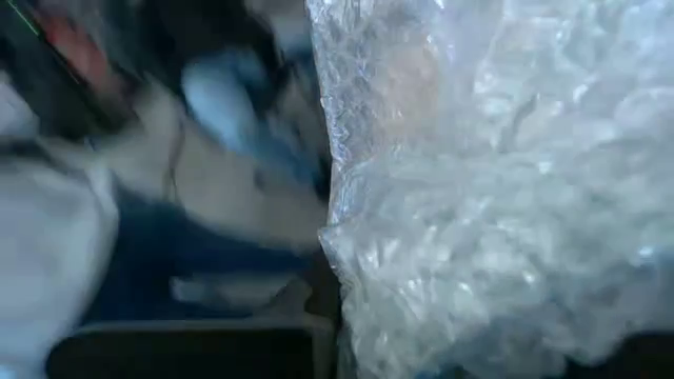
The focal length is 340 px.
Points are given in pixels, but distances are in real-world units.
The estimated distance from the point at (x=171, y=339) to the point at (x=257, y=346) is 9 mm.
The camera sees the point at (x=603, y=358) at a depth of 35 mm.
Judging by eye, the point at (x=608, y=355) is 35 mm from the camera.
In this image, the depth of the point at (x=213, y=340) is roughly 34 mm.
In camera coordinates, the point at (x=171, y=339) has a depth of 34 mm.
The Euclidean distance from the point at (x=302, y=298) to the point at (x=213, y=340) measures 31 mm.
